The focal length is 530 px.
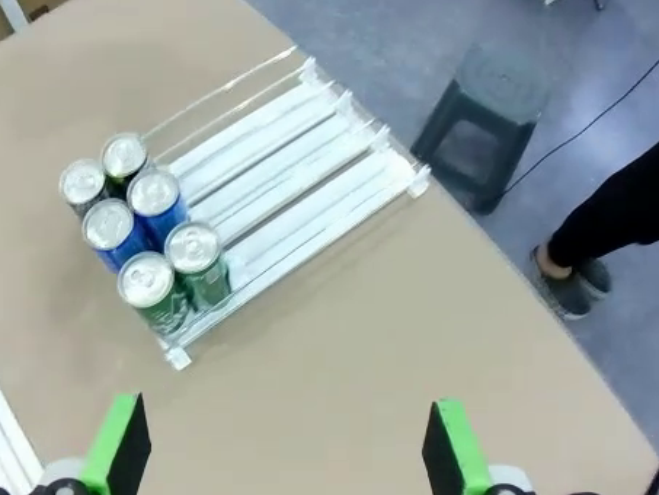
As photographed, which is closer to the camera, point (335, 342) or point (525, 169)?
point (335, 342)

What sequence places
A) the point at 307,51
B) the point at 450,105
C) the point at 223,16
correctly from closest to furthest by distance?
1. the point at 223,16
2. the point at 450,105
3. the point at 307,51

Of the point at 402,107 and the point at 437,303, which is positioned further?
the point at 402,107

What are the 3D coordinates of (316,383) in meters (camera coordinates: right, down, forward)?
(-0.013, 0.149, 0.565)

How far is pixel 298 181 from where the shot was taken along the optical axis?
0.66 meters

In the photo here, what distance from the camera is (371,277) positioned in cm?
61.8

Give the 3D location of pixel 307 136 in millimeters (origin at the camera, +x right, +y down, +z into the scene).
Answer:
(-28, -147, 685)

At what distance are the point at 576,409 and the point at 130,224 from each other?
544 millimetres

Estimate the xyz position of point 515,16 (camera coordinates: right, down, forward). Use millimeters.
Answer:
(835, -1009, 2066)

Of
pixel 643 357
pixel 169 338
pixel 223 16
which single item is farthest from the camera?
pixel 643 357

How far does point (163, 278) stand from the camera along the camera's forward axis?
455 mm

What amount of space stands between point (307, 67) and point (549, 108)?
1.48 meters

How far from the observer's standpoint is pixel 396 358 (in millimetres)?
582

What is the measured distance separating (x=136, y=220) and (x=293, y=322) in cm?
21.2

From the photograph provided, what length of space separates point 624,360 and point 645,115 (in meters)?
1.07

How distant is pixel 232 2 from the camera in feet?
2.59

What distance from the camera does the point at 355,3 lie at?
2.01m

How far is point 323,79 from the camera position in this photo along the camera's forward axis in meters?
0.72

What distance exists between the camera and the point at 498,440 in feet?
1.81

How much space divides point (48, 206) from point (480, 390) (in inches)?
23.31

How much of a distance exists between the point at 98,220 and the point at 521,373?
19.54 inches

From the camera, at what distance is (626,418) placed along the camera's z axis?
567mm

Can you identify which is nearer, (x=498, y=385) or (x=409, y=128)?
(x=498, y=385)
